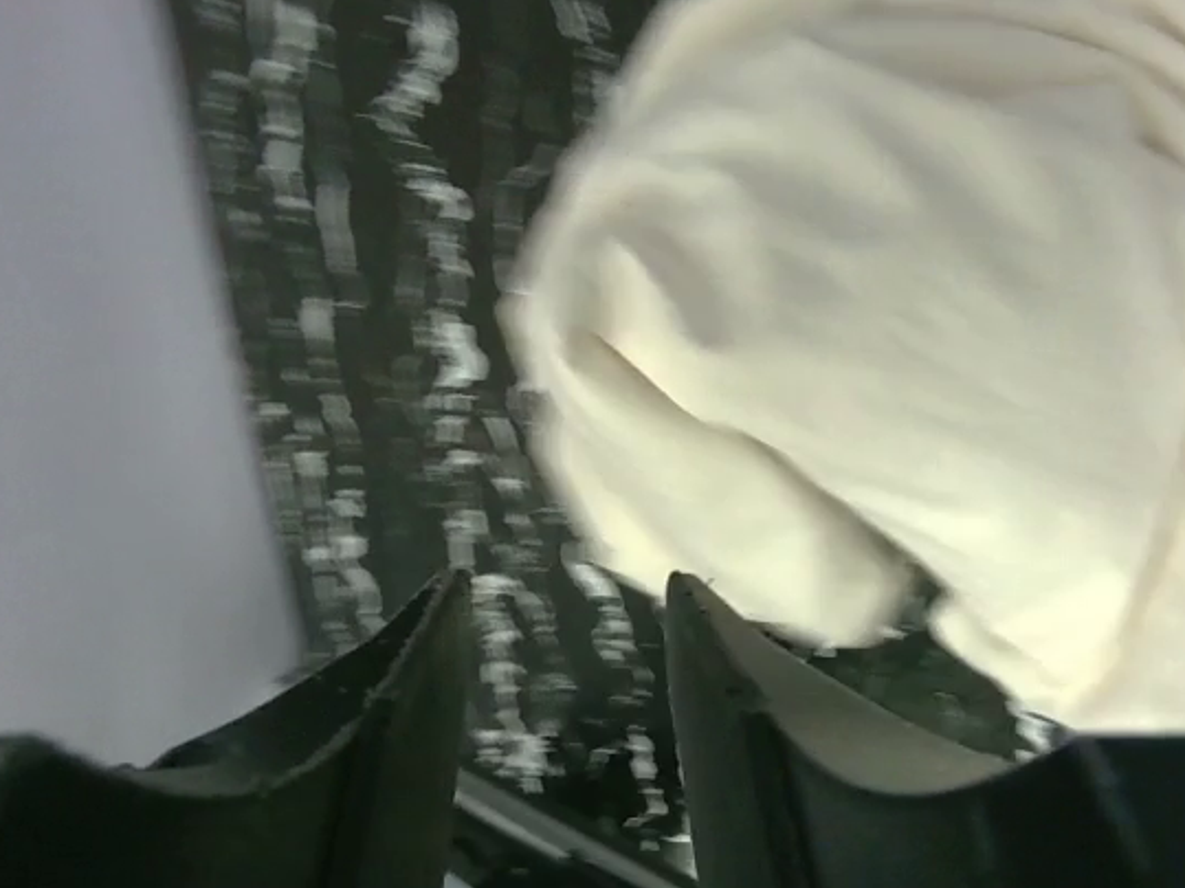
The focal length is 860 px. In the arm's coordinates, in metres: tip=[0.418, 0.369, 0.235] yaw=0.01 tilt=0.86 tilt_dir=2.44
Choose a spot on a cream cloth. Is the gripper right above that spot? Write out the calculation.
Cream cloth: pixel (986, 126)
Going straight down, the gripper lands at: (937, 393)
Gap right in the picture ≈ -0.009 m (measured parallel to the ground, though from here the point appears right of the landing spot)
Gap up in the picture ≈ 0.081 m
Picture right, in the arm's axes = (cos(yaw), sin(yaw)) = (cos(0.01), sin(0.01)) = (1.000, 0.010)
Picture up, in the arm's axes = (-sin(yaw), cos(yaw)) = (-0.010, 1.000)
Move = gap right × picture right + gap up × picture up = -0.009 × (1.000, 0.010) + 0.081 × (-0.010, 1.000) = (-0.010, 0.081) m
New position = tip + move = (0.418, 0.369) + (-0.010, 0.081) = (0.408, 0.450) m
Distance to move = √((-0.010)² + 0.081²) = 0.082 m
Lined up (within 0.02 m)? 0.082 ≥ 0.02, so no
